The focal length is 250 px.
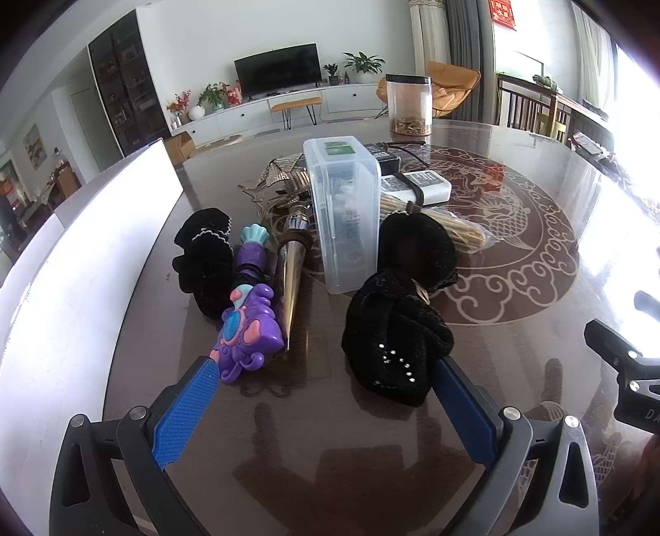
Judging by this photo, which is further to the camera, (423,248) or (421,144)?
(421,144)

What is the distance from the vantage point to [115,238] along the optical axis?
0.615 feet

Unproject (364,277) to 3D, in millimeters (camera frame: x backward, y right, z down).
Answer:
(-165, 26, -6)

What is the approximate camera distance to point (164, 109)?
2014mm

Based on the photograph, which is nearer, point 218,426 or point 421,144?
point 218,426

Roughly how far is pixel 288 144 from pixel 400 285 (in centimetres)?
40.5

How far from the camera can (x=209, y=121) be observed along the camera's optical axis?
217.2cm

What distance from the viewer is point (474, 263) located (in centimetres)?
17.7

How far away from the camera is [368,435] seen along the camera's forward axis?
0.114m

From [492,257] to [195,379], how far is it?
221mm

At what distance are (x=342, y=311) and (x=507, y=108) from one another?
2669mm

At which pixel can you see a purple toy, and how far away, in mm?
(247,325), 128 mm

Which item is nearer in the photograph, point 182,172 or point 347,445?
point 347,445

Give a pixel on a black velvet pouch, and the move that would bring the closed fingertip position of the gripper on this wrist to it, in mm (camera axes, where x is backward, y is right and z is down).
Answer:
(395,342), offset (23, 32, -10)

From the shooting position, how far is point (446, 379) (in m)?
0.089

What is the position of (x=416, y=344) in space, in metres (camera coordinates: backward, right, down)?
(-0.103, 0.040, 0.025)

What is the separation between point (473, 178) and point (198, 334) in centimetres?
34.9

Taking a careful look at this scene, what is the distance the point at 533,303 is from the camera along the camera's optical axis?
144 millimetres

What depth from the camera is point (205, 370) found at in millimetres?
95
